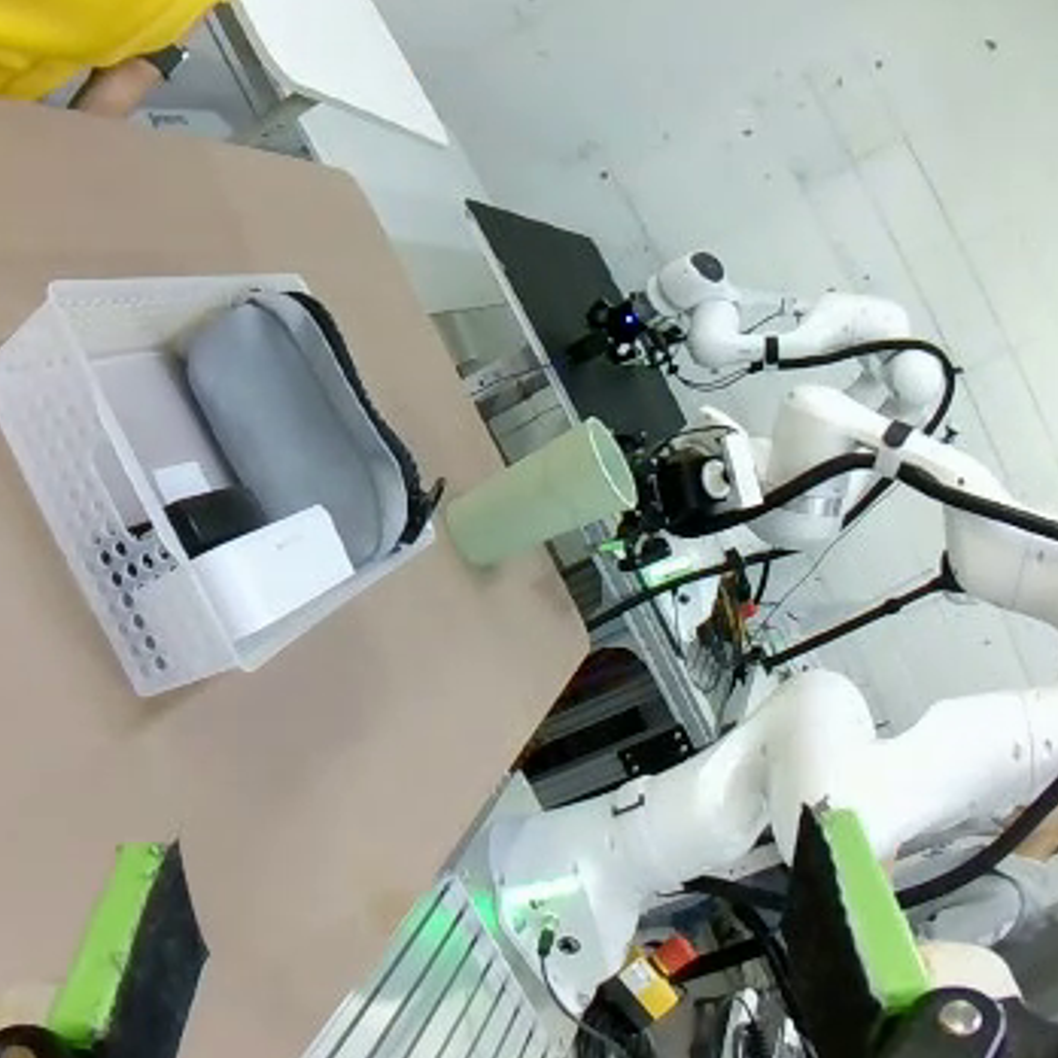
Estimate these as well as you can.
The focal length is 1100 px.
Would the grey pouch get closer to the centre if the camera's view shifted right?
no
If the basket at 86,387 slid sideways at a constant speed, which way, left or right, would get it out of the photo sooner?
left
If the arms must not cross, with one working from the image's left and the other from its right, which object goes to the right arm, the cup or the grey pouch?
the cup
